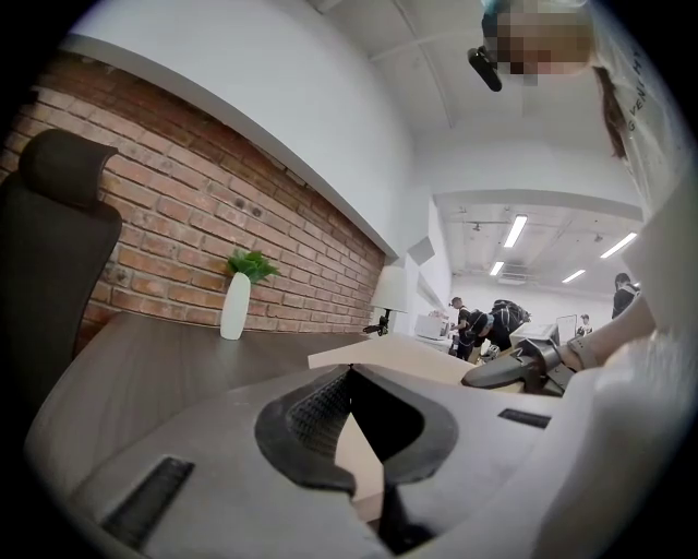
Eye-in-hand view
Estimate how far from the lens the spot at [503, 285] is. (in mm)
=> 4413 mm.
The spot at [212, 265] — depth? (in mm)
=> Roughly 460 mm from the viewpoint.
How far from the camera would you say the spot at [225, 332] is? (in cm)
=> Maybe 41.9 cm.
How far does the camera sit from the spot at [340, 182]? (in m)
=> It's about 0.730 m away.
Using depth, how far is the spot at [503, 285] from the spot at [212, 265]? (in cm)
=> Just about 691.4 cm.
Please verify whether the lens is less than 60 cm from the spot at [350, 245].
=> No.
